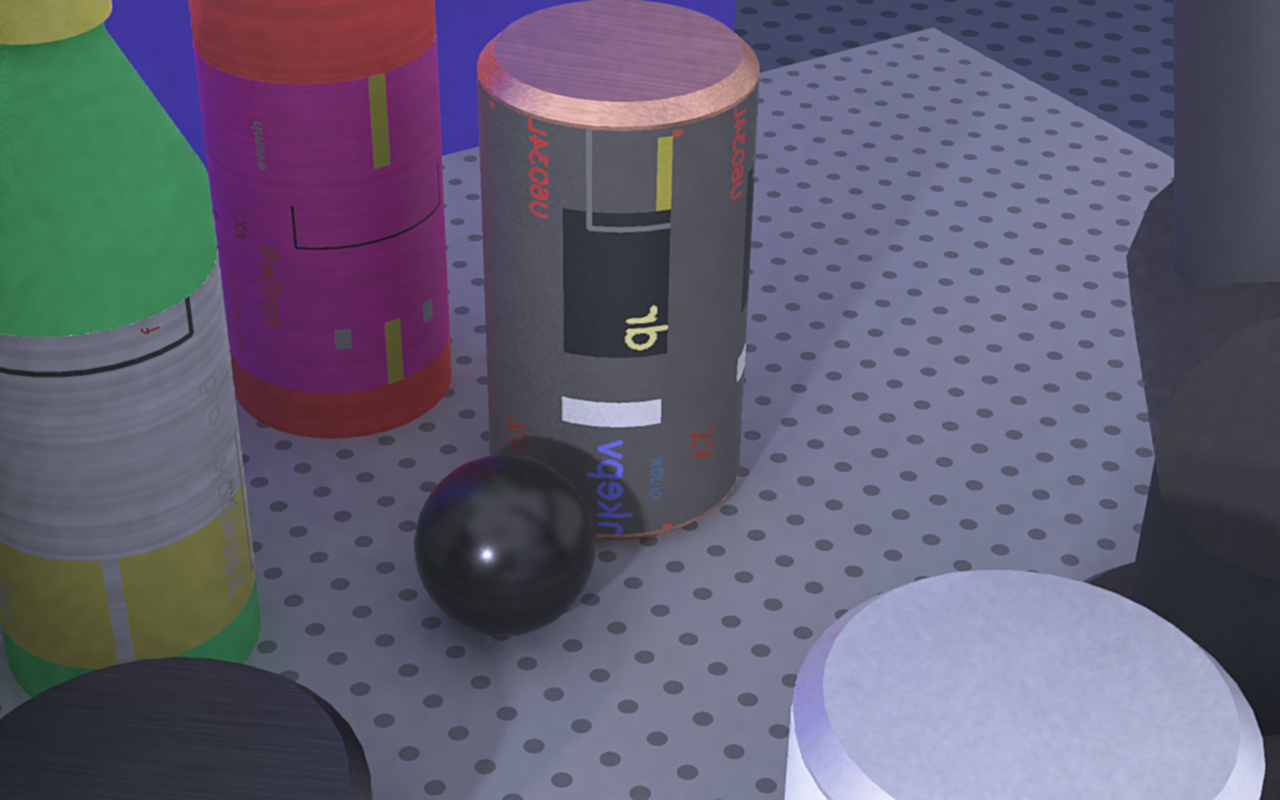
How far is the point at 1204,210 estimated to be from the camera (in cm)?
35.1

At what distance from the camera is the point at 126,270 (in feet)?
1.289

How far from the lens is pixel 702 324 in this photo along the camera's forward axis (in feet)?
1.562

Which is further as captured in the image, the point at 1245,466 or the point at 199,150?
the point at 199,150

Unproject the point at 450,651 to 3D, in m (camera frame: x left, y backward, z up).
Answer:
(0.045, -0.472, -0.059)

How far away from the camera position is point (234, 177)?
507 mm

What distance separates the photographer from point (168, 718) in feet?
1.316

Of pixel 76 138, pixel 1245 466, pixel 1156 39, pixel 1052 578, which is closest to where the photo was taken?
pixel 1052 578

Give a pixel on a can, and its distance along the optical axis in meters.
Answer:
(619, 253), 0.457 meters

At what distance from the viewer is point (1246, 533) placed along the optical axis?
363 millimetres

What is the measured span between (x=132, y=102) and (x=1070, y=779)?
9.03 inches

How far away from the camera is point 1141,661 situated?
0.945ft

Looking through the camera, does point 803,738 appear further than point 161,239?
No

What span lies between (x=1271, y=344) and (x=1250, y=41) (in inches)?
2.04

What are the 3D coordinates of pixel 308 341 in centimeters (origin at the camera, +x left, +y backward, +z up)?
(8.7, -52.6, 1.5)

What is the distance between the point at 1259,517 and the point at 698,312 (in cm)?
15.5

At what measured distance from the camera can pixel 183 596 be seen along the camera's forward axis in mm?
440

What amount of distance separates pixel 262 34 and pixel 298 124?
0.079ft
